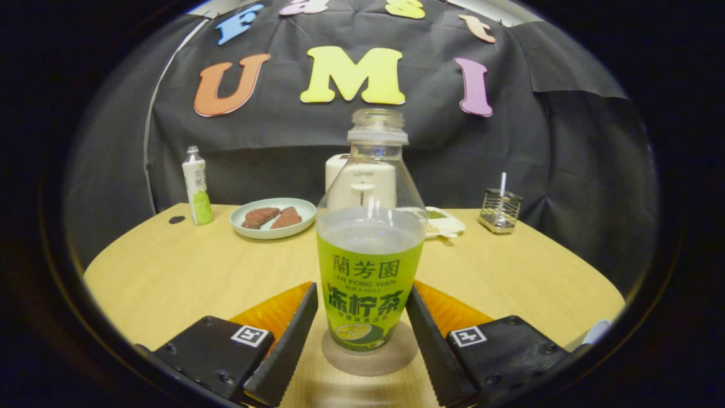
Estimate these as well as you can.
* **point (304, 264) distance from lens:** 29.2cm
* **sensor-to-bottle at (368, 251) distance:** 9.2cm
* **point (395, 166) distance from viewpoint:** 10.3cm
* **depth to point (405, 287):** 11.0cm
* **point (396, 187) z distance from camera:** 10.1cm
* **deeper of point (319, 94) and point (364, 269):** point (319, 94)
* **point (385, 291) camera depth:** 10.1cm
